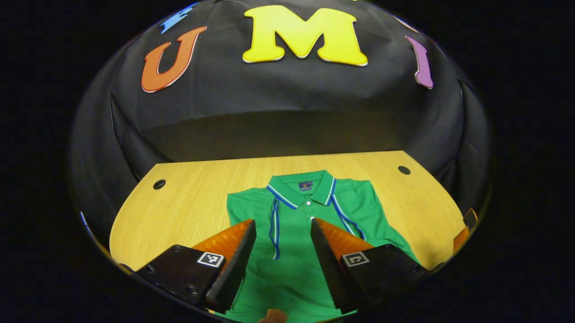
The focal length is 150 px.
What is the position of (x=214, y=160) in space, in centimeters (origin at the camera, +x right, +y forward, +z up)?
(-24.4, 44.2, 1.9)

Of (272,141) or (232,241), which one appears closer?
(232,241)

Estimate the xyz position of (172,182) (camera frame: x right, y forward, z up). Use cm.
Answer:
(-34.8, 33.7, -5.8)

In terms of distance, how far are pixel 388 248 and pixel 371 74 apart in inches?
17.07

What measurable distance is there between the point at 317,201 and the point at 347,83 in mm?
336

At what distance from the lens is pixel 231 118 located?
35.1 cm

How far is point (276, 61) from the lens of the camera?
262 mm

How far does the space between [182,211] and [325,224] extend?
0.984 ft

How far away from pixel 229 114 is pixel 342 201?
0.366 meters

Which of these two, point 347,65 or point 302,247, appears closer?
point 302,247

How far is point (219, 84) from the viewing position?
0.291 meters

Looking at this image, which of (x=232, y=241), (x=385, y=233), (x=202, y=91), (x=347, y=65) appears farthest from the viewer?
(x=202, y=91)

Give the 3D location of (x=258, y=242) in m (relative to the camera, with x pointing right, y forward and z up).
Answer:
(-0.045, 0.203, -0.143)

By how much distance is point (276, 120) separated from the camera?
0.362 metres

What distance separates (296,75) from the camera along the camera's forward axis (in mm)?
285

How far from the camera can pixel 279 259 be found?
0.173 m

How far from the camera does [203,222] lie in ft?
0.746

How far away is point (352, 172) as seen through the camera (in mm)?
362

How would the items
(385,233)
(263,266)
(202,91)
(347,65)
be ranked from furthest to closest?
(202,91)
(347,65)
(385,233)
(263,266)

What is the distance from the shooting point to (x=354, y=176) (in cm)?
34.3

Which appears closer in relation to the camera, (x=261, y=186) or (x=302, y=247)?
(x=302, y=247)

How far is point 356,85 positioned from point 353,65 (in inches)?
2.68

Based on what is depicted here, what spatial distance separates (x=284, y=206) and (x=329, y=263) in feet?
0.653
